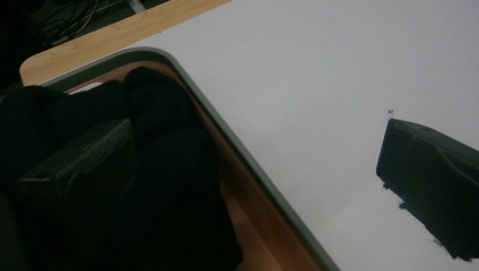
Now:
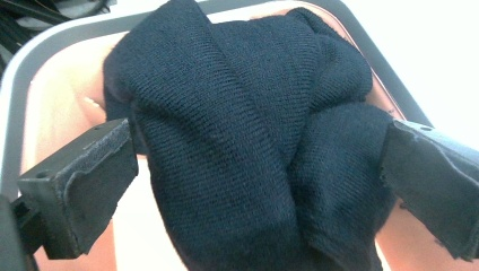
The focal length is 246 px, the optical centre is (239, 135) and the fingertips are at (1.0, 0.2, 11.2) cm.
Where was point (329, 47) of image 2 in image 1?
[147, 95]
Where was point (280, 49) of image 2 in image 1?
[91, 110]
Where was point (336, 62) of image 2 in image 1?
[148, 105]
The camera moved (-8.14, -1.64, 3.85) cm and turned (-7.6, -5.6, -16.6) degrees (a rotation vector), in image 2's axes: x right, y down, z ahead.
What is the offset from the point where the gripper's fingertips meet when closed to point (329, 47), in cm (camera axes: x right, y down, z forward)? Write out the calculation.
Same point in image 1: (147, 95)
Lens distortion: small
With the camera's turn undone = (147, 95) rotated by (7.6, 5.6, 16.6) degrees = (190, 41)
Shift in x = 190 − 329 = -139 px
Pixels from centre = 190 − 239 = -49 px
Depth = (focal length × move right − pixels from centre × move ahead) / shift = (246 × (-8.14) − (-49) × 3.85) / (-139) = (-2002.44 − (-188.65)) / (-139) = -1813.79 / (-139) = 13.0 cm
Right of the camera = (x − centre x) × depth / focal length = (329 − 239) × 13.0 / 246 = 4.8 cm
Down from the camera = (y − centre y) × depth / focal length = (47 − 135) × 13.0 / 246 = -4.7 cm
Offset = (right, down, depth) − fingertips = (4.8, -4.7, 13.0) − (1.0, 0.2, 11.2) = (3.8, -4.9, 1.8) cm
Would the fingertips close on that exact spot? no
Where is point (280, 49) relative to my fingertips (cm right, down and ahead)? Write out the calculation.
Same point in image 1: (91, 110)
Lens distortion: small
With the camera's turn undone = (91, 110) rotated by (7.6, 5.6, 16.6) degrees = (135, 41)
Shift in x = 135 − 280 = -145 px
Pixels from centre = 135 − 239 = -104 px
Depth = (focal length × move right − pixels from centre × move ahead) / shift = (246 × (-8.14) − (-104) × 3.85) / (-145) = (-2002.44 − (-400.4)) / (-145) = -1602.04 / (-145) = 11.0 cm
Right of the camera = (x − centre x) × depth / focal length = (280 − 239) × 11.0 / 246 = 1.8 cm
Down from the camera = (y − centre y) × depth / focal length = (49 − 135) × 11.0 / 246 = -3.8 cm
Offset = (right, down, depth) − fingertips = (1.8, -3.8, 11.0) − (1.0, 0.2, 11.2) = (0.8, -4.0, -0.2) cm
Would the fingertips close on that exact spot? no
